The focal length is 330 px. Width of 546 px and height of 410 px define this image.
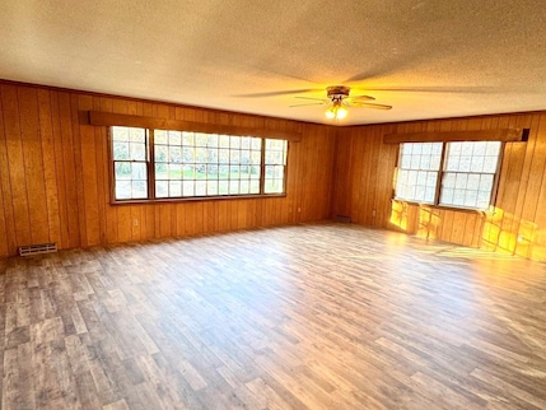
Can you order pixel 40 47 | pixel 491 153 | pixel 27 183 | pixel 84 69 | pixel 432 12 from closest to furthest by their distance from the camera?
pixel 432 12 < pixel 40 47 < pixel 84 69 < pixel 27 183 < pixel 491 153

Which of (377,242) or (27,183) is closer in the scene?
(27,183)

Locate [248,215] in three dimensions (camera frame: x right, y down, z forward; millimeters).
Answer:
(-550, 264, 7051)

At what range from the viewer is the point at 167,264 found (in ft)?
14.2

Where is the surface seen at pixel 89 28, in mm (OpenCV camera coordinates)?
(-1358, -1287, 2404)

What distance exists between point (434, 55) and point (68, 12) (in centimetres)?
271

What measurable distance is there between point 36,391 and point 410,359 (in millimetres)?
2566

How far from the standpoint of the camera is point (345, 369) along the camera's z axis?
7.52ft

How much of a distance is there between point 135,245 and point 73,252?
0.90 meters

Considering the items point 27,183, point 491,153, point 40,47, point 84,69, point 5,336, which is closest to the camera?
point 5,336

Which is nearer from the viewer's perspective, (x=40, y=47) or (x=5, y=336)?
(x=5, y=336)

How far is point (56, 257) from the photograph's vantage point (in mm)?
4373

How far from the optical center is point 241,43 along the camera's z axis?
2636 mm

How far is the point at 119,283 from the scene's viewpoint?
356cm

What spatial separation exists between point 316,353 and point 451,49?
99.9 inches

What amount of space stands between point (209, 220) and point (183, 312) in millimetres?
3522

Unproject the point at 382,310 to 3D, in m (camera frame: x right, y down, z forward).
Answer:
(1.09, 1.07, 3.29)

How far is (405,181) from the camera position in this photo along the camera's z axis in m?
7.21

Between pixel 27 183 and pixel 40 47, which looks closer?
pixel 40 47

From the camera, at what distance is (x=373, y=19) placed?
7.06 ft

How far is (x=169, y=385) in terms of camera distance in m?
2.01

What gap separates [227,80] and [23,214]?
3.45 m

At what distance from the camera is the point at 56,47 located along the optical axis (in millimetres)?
2846
